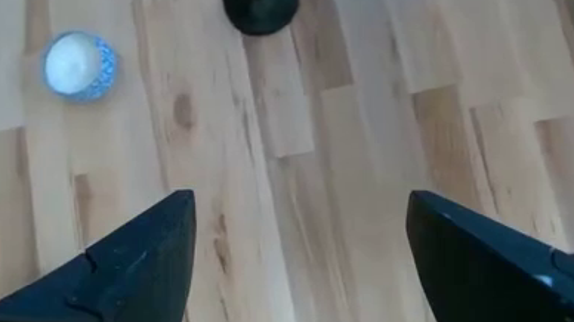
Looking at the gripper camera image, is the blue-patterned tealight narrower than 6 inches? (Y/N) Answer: Y.
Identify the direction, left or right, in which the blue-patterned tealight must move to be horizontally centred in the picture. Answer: Right.
